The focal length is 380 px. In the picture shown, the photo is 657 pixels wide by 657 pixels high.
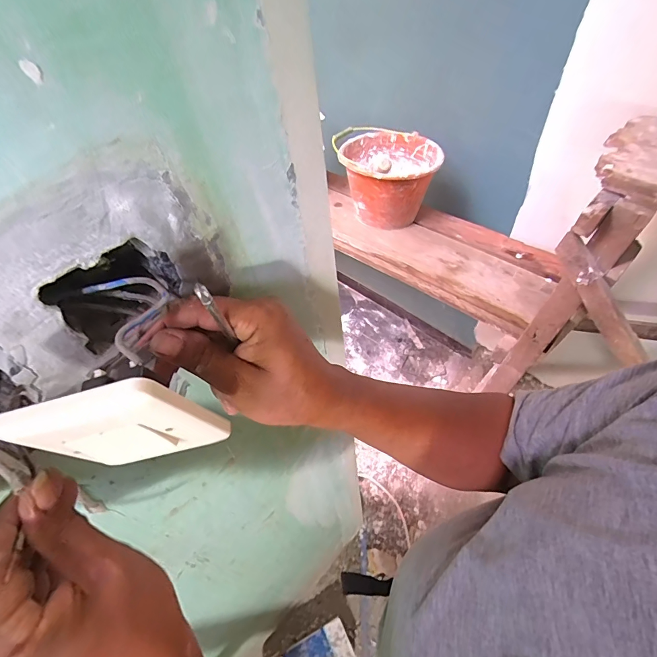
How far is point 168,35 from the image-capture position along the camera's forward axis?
17.2 cm

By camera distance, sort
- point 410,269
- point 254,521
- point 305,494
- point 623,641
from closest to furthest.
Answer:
point 623,641 → point 254,521 → point 305,494 → point 410,269

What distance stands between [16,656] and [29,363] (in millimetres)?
135

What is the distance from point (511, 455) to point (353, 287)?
1.86m

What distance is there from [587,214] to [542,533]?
0.57m

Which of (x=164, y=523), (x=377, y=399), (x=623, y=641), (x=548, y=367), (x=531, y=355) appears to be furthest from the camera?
(x=548, y=367)

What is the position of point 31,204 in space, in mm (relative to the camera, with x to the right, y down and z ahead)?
(-133, -56, 169)

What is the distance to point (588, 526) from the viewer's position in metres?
0.21

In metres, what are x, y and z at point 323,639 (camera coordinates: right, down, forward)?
(-0.014, 0.856, 1.041)

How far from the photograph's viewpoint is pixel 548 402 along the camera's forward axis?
0.33 m

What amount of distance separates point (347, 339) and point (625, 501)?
178.4cm

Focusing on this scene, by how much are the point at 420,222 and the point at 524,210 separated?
369mm

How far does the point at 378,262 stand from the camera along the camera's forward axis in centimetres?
109.7

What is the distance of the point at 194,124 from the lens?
200mm

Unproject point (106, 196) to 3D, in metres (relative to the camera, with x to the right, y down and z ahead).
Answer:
(-0.112, -0.067, 0.190)

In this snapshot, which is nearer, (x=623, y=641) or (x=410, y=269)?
(x=623, y=641)

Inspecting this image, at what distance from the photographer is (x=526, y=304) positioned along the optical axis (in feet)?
2.97

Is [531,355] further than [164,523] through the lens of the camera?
Yes

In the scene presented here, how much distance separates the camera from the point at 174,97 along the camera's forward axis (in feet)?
0.61

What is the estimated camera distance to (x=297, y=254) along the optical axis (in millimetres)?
312

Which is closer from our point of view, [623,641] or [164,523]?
[623,641]

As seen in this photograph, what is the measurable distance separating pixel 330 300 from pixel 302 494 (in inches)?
17.60

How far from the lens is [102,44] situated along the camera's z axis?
0.16 m
